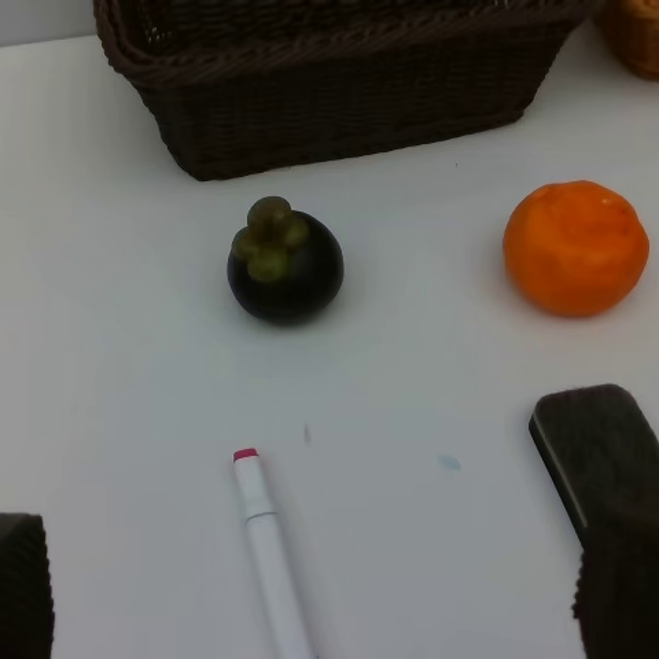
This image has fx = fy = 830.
Operator: Does the right side of the frame lie nearer to the orange @ (575, 239) than the left side does?
Robot: yes
Operator: Which would a vertical shutter slit moving right-to-left across the frame expose first, the orange @ (575, 239) or the white marker @ (261, 518)?
Robot: the orange
